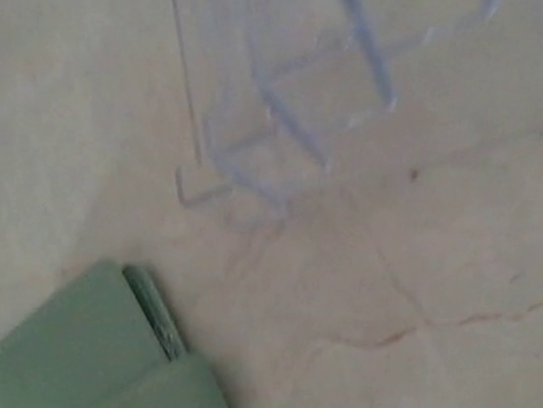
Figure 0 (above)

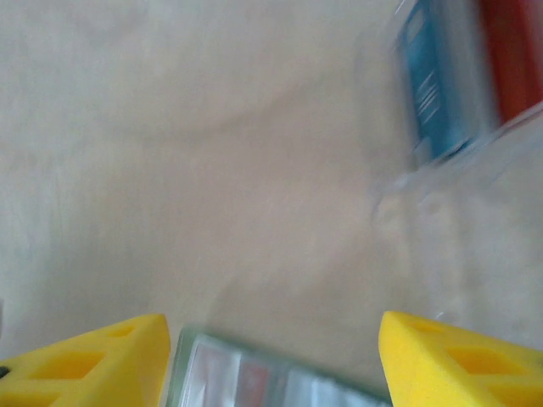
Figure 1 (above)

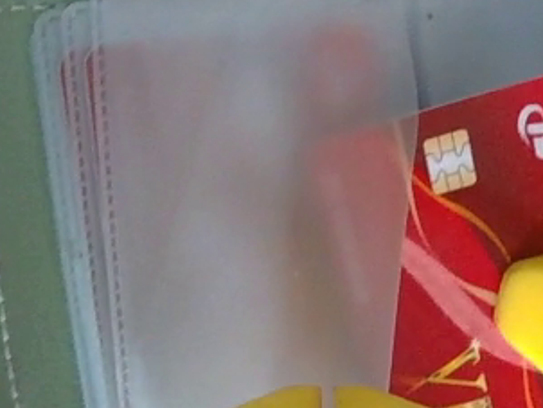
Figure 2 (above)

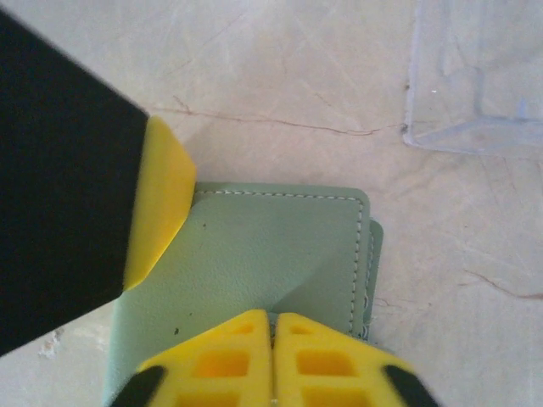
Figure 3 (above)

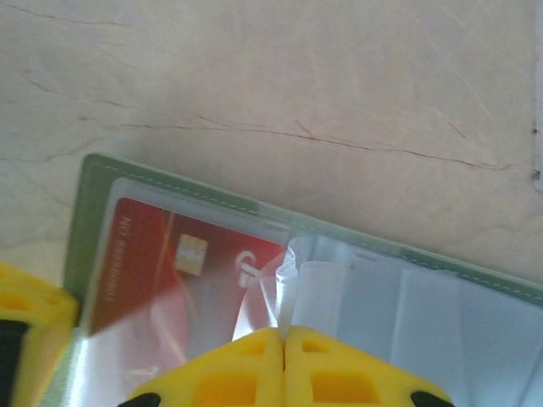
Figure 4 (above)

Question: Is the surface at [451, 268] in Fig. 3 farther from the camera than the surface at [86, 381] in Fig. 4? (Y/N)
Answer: N.

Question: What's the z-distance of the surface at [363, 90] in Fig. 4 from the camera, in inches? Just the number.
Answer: 4.9

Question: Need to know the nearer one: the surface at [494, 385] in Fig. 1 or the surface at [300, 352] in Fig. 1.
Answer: surface at [494, 385] in Fig. 1

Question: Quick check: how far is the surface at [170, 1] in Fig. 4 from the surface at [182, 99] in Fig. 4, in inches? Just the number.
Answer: 1.3

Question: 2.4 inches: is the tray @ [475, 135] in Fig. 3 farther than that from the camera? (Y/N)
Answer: Y.

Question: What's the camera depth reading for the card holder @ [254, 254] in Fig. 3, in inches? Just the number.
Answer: 3.7

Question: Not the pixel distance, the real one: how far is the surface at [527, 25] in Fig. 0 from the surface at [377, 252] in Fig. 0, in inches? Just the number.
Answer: 2.8

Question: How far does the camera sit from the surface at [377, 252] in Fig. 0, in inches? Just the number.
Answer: 6.9

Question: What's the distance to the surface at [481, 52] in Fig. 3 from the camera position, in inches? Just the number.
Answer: 4.2

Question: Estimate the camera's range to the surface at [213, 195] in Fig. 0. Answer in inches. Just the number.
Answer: 8.1

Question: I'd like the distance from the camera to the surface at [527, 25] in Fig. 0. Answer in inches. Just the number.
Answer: 6.5

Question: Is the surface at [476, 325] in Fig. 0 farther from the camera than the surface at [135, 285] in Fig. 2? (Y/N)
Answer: Y.

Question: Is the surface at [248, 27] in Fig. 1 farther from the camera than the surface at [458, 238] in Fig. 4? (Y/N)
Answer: Y.

